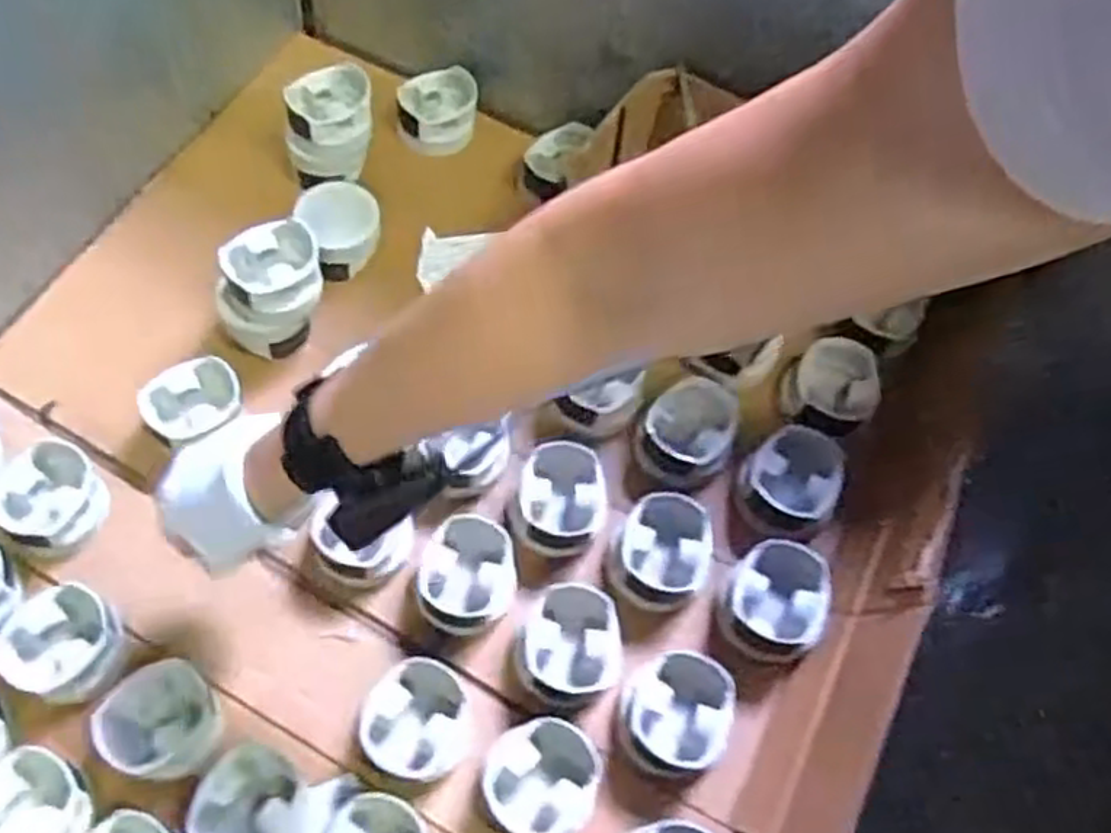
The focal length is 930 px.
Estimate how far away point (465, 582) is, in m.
0.679
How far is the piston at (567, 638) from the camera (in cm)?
68.0
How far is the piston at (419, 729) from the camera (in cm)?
65.0
